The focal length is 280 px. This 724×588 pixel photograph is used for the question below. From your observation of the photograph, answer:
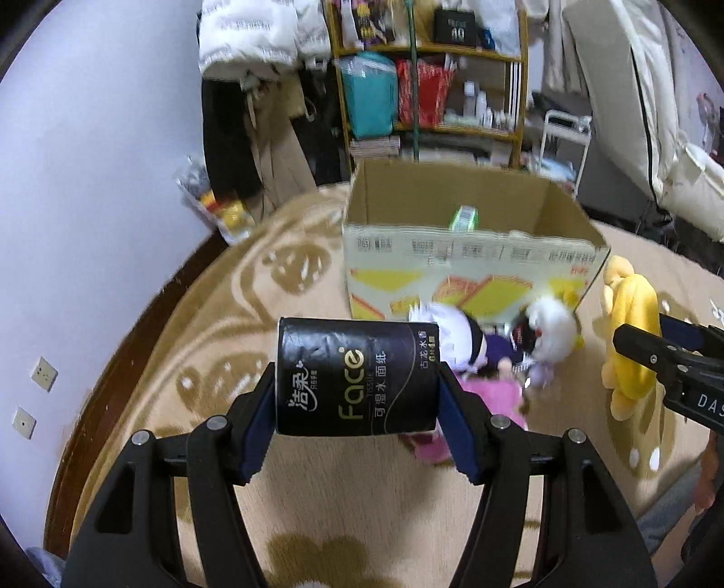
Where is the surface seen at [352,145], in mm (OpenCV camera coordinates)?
(-19, -572, 964)

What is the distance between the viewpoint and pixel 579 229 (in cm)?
22.1

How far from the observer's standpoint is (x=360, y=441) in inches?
8.05

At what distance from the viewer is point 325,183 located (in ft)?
3.67

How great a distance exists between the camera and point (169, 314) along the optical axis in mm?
956

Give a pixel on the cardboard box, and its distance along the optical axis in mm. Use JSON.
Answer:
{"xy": [471, 267], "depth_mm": 207}

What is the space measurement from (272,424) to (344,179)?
1.15 metres

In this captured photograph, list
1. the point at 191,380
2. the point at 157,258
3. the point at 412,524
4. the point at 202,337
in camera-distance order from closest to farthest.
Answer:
the point at 412,524, the point at 191,380, the point at 202,337, the point at 157,258

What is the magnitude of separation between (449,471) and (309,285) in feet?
0.84

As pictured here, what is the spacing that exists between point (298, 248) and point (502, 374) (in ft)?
1.02

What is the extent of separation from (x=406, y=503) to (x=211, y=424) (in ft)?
0.56

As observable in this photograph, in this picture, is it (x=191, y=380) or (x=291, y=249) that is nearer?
(x=191, y=380)

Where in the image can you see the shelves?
(475, 52)

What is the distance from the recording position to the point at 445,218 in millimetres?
333

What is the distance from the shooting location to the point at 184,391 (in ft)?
0.81

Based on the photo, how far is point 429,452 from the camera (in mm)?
177

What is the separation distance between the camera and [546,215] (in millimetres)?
288

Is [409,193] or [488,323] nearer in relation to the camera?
[488,323]

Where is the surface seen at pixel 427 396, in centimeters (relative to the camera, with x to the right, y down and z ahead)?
(2.7, 3.9, 10.1)

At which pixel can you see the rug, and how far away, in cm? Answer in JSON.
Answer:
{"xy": [272, 280], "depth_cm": 35.7}
